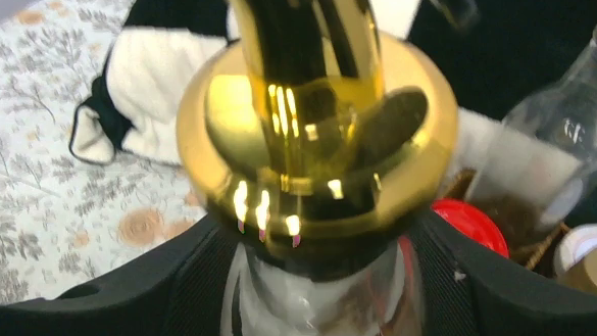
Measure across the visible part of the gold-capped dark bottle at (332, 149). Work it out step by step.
True span ~ 4.8 cm
Edges: (180, 149), (452, 149)
Span in pixels = 452 - 180 = 272 px
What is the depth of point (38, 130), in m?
0.467
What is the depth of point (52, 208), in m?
0.408
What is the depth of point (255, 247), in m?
0.074
